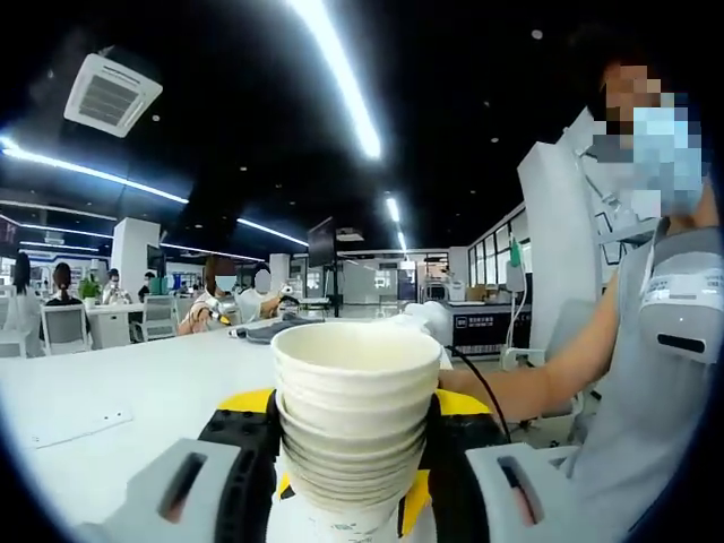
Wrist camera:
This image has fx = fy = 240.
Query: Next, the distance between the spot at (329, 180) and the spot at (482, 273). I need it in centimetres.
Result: It's about 489.8 centimetres.
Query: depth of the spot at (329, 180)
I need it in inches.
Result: Roughly 135.5 inches.
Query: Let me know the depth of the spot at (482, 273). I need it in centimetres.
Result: Roughly 607.8 centimetres from the viewpoint.
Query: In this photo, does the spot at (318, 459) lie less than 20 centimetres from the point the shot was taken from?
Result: Yes.
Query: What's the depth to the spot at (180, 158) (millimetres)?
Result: The camera is 2140 millimetres from the spot at (180, 158).
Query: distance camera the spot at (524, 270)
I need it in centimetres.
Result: Its depth is about 225.0 centimetres.
